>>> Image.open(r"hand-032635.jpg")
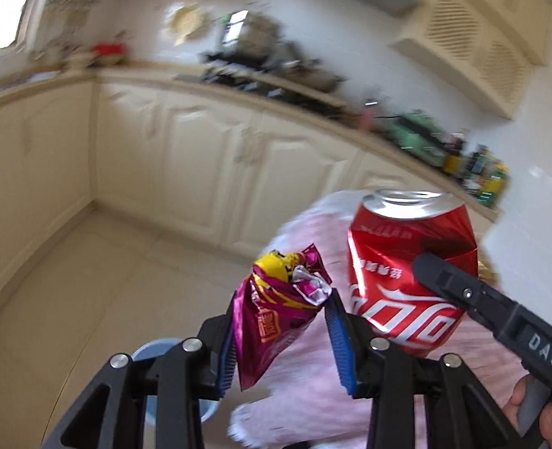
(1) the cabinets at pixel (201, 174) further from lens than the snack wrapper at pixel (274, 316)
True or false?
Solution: True.
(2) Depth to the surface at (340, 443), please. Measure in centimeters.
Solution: 25.0
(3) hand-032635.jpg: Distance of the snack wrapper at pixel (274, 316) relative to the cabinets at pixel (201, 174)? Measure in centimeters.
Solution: 98.9
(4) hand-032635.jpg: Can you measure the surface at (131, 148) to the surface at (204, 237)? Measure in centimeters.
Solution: 55.8
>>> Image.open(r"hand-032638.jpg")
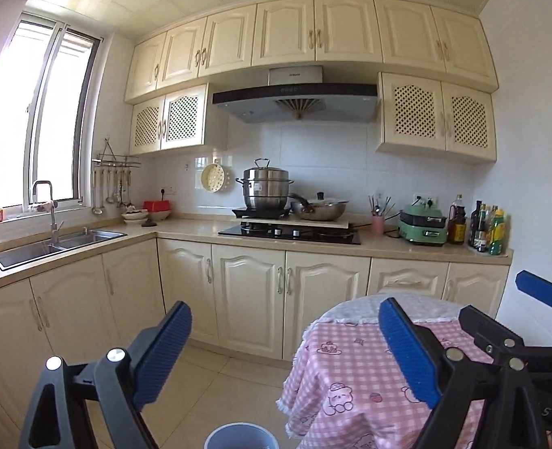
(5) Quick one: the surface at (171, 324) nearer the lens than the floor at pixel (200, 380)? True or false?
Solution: True.
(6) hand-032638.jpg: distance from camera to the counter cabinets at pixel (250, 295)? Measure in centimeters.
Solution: 128.6
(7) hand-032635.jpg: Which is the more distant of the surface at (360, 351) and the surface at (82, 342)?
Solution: surface at (82, 342)
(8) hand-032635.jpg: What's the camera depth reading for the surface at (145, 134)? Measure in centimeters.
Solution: 92.9
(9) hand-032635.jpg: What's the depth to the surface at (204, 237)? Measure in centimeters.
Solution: 117.4
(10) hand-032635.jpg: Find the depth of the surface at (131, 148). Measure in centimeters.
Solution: 97.0
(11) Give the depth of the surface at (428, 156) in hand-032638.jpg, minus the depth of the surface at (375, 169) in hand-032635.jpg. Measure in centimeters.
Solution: 49.4
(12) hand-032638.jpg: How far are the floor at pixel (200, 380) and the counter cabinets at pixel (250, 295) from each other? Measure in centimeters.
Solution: 59.3
